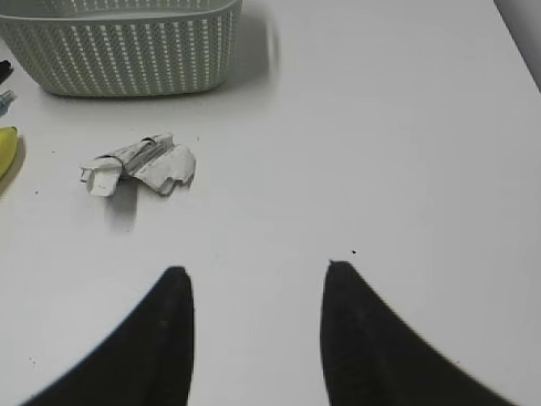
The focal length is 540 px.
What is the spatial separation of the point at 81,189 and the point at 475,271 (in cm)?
30.1

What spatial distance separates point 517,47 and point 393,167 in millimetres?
232

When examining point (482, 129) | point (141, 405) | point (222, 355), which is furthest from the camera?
point (482, 129)

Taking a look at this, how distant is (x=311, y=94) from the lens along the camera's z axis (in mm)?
495

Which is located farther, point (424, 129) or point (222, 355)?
point (424, 129)

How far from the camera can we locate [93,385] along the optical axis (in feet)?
0.244

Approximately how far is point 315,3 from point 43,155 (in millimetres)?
322

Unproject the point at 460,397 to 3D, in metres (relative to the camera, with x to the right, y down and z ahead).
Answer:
(0.025, 0.025, 0.072)

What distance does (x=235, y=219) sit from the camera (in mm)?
410

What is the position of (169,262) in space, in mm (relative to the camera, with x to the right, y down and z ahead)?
(-72, 43, 388)

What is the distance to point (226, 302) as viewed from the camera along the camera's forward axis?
36.9cm

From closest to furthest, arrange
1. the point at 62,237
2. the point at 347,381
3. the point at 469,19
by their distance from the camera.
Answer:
the point at 347,381 < the point at 62,237 < the point at 469,19

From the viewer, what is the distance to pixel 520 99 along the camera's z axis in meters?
0.490

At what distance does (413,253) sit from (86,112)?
11.91 inches

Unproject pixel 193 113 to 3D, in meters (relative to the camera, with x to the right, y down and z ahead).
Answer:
(-0.069, -0.080, 0.480)

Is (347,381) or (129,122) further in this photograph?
(129,122)

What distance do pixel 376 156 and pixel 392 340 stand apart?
37.3 cm

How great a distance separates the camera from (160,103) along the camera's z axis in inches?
19.18

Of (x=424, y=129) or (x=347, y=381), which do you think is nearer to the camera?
(x=347, y=381)

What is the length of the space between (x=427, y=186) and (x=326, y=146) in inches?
3.45

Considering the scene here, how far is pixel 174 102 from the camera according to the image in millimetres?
488

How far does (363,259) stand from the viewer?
0.390 metres

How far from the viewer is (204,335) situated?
35.5 centimetres
